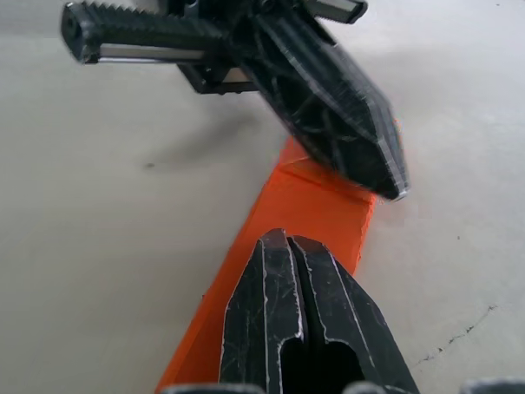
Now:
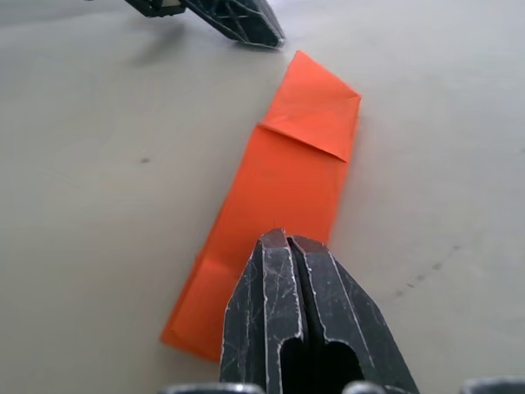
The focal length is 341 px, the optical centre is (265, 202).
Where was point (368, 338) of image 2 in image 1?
on the gripper
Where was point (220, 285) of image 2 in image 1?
hidden
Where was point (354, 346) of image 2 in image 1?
on the gripper
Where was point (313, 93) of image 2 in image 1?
hidden
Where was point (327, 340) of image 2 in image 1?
on the gripper
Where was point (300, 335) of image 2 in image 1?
on the gripper
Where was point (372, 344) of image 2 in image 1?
on the gripper
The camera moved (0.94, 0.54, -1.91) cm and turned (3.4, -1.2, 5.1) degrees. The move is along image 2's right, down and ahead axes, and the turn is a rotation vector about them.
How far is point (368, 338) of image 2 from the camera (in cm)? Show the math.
Match in image 1: it moves with the camera, so can't triangulate
Depth by eye ≈ 6.0 cm
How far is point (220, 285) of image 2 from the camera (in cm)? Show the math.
Match in image 1: hidden, so can't triangulate
Depth by eye ≈ 9.7 cm
